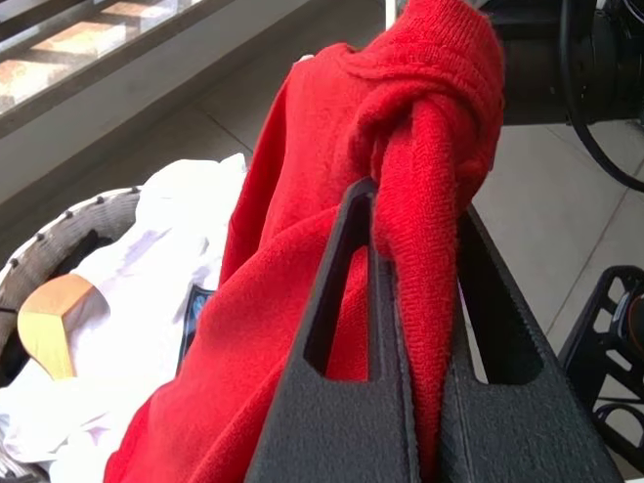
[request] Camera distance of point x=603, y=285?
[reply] 721 mm
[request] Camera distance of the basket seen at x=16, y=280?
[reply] 710 mm
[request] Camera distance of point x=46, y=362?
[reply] 667 mm
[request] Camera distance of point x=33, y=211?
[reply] 1100 mm
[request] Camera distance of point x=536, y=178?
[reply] 1434 mm
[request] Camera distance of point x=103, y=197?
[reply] 756 mm
